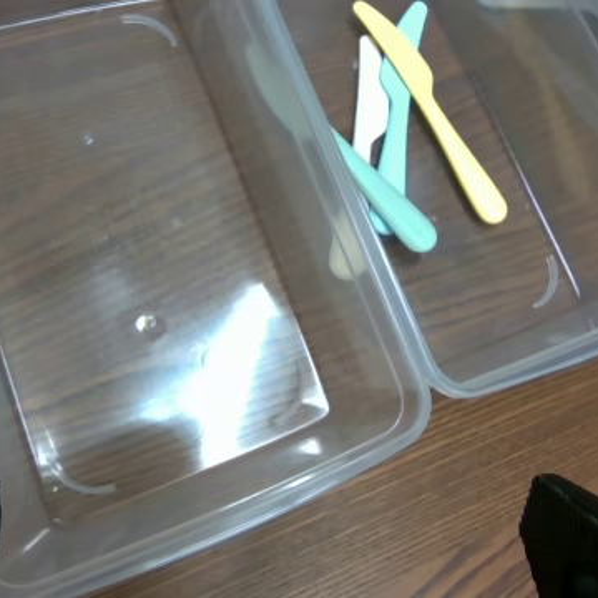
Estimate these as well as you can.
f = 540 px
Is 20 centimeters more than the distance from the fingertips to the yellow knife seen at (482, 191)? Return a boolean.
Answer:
False
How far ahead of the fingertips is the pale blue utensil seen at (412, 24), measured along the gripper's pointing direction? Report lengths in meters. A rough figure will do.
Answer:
The approach-axis offset between the TCP and the pale blue utensil seen at (412, 24) is 0.34 meters.
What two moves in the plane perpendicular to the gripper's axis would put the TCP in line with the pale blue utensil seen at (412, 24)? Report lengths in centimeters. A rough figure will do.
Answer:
In the gripper's frame, pointing the fingers straight at the pale blue utensil seen at (412, 24) calls for a shift of 10 centimeters to the right and 8 centimeters up.
